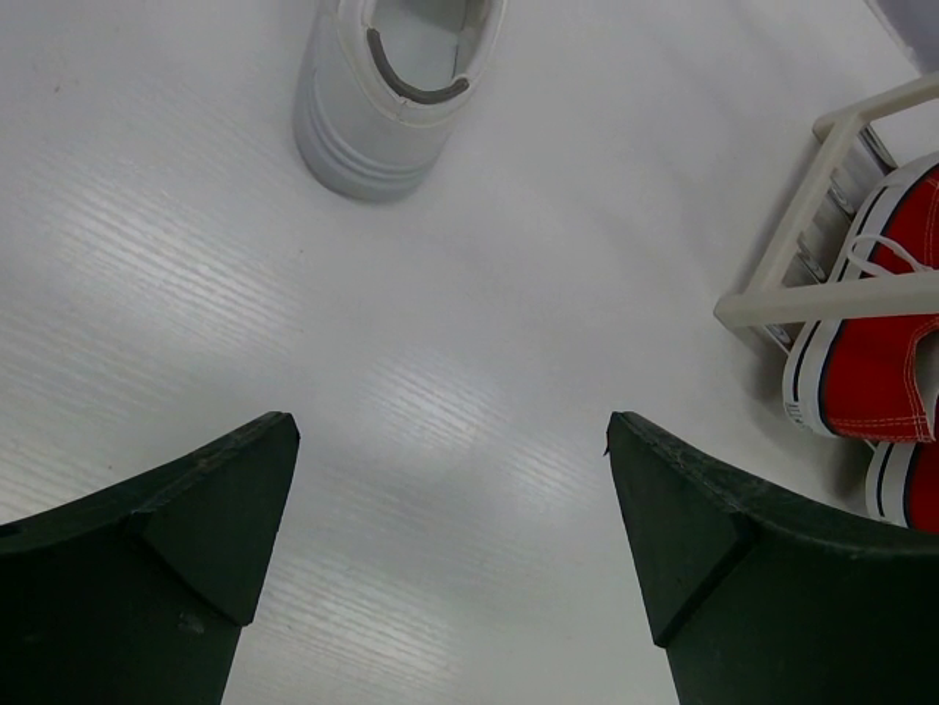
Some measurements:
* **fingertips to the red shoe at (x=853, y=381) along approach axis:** 4.6 inches.
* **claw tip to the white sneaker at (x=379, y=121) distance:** 5.4 inches.
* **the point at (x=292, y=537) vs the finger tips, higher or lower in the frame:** Lower.
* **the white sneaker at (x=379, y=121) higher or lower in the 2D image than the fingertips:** Higher.
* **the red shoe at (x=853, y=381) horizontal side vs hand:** Right.
